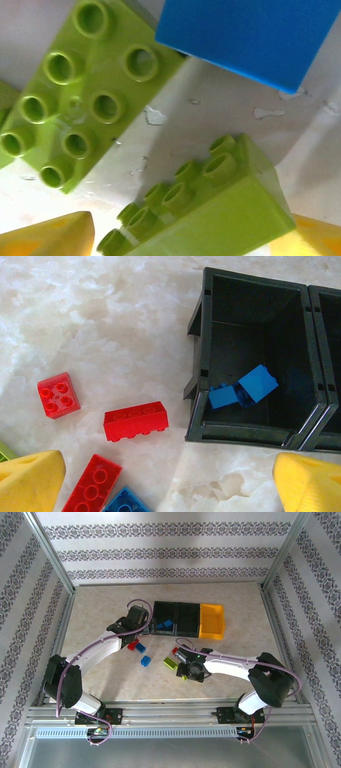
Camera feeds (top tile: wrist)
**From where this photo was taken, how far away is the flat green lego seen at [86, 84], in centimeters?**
7.2 cm

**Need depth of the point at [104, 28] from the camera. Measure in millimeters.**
62 mm

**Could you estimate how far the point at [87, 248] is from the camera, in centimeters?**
8.9 cm

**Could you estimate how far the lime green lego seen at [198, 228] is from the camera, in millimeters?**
68 mm

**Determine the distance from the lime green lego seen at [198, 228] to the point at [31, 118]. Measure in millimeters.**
60 mm

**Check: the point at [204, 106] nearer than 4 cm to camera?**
no

